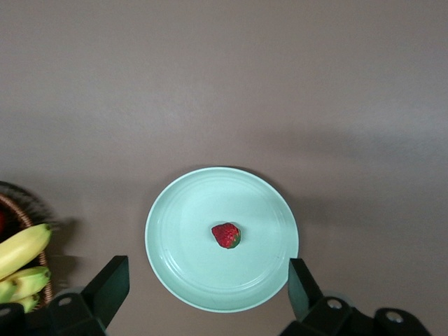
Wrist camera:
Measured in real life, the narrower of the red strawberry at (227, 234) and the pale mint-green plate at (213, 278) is the red strawberry.
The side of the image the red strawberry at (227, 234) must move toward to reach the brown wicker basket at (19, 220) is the left.
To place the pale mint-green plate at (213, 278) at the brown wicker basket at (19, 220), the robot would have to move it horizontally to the left in the image.
